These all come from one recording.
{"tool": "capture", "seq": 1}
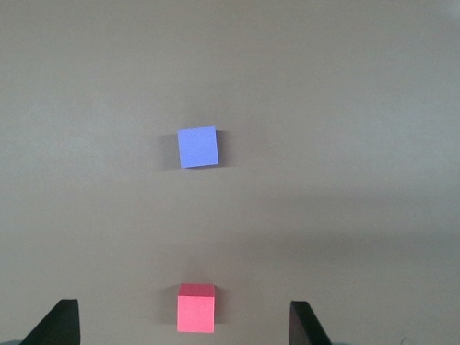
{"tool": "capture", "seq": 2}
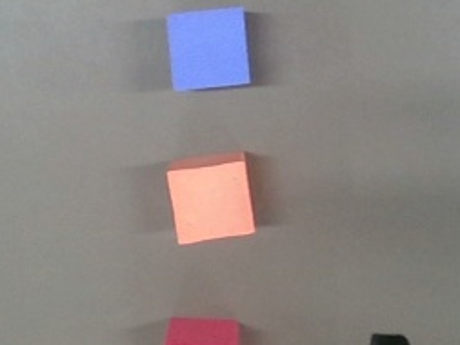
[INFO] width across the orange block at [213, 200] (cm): 6.2
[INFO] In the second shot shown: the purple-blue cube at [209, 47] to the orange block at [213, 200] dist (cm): 11.9
